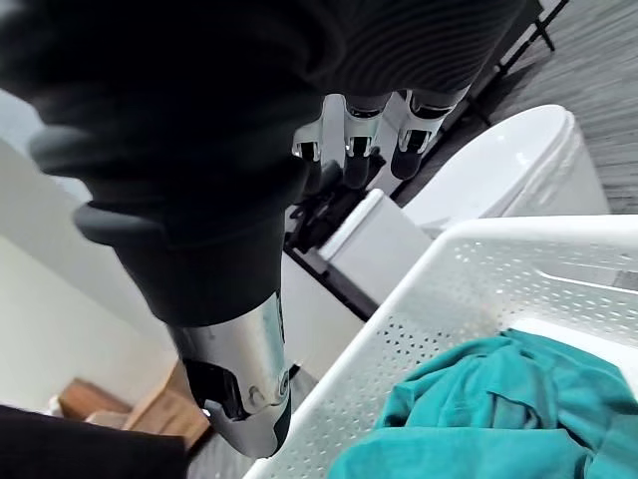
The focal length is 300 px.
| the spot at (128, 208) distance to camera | 5.3 centimeters |
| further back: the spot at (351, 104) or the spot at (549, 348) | The spot at (549, 348) |
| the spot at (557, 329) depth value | 29.5 centimeters |
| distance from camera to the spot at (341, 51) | 6.0 centimeters |
